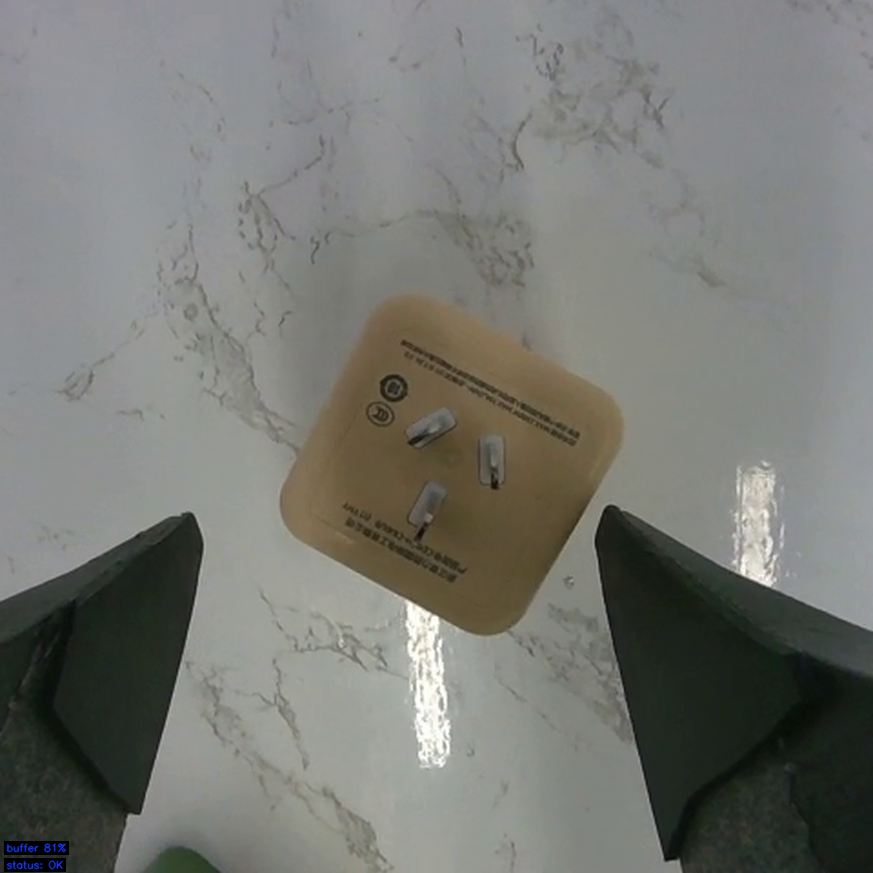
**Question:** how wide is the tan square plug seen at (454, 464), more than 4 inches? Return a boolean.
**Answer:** False

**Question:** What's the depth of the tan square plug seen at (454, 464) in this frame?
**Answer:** ~5.6 inches

